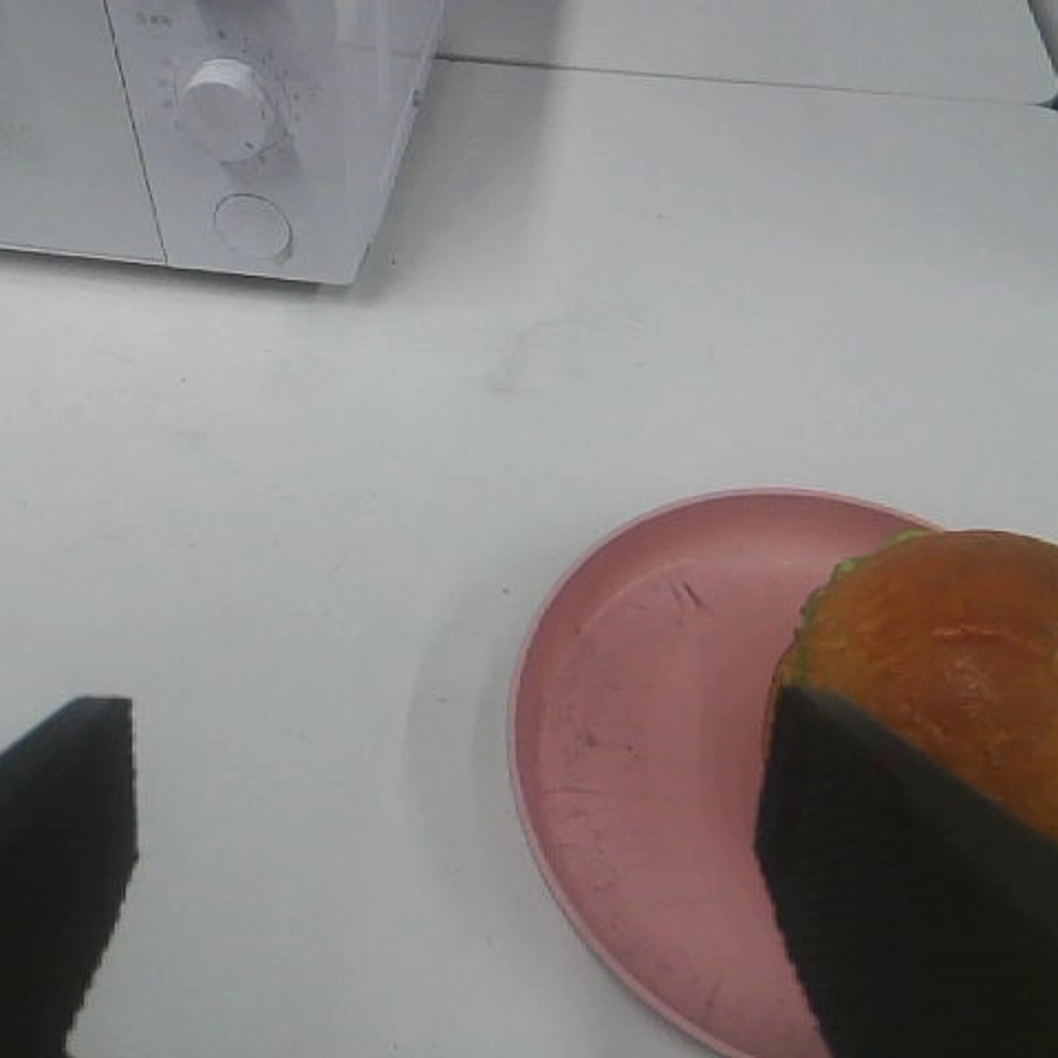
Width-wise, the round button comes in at 35 mm.
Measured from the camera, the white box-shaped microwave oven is 475 mm away.
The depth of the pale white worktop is 454 mm.
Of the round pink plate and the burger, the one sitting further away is the round pink plate.
